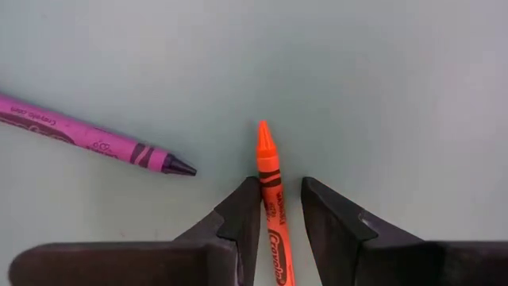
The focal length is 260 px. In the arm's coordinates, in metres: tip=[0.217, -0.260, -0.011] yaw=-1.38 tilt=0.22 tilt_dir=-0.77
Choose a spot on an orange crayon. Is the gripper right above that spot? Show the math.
Orange crayon: at (270, 187)
Spot straight below the gripper: (280, 190)
Error right in the image ~ -0.006 m
Error up in the image ~ 0.005 m
Image right, in the arm's axes = (cos(yaw), sin(yaw)) = (cos(-1.38), sin(-1.38)) = (0.190, -0.982)
Image up, in the arm's axes = (-sin(yaw), cos(yaw)) = (0.982, 0.190)
Move = error right * image right + error up * image up = -0.006 * (0.190, -0.982) + 0.005 * (0.982, 0.190) = (0.004, 0.007) m
Target = tip + move = (0.217, -0.260) + (0.004, 0.007) = (0.221, -0.253) m
Length of the move = sqrt(0.004**2 + 0.007**2) = 0.008 m
Lined up (within 0.02 m)? 0.008 < 0.02, so yes
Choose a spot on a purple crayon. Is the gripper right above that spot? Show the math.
Purple crayon: at (88, 137)
Spot straight below the gripper: (280, 190)
Error right in the image ~ -0.072 m
Error up in the image ~ 0.026 m
Image right, in the arm's axes = (cos(yaw), sin(yaw)) = (cos(-1.38), sin(-1.38)) = (0.190, -0.982)
Image up, in the arm's axes = (-sin(yaw), cos(yaw)) = (0.982, 0.190)
Move = error right * image right + error up * image up = -0.072 * (0.190, -0.982) + 0.026 * (0.982, 0.190) = (0.012, 0.076) m
Target = tip + move = (0.217, -0.260) + (0.012, 0.076) = (0.229, -0.184) m
Length of the move = sqrt(0.012**2 + 0.076**2) = 0.077 m
Lined up (within 0.02 m)? 0.077 >= 0.02, so no
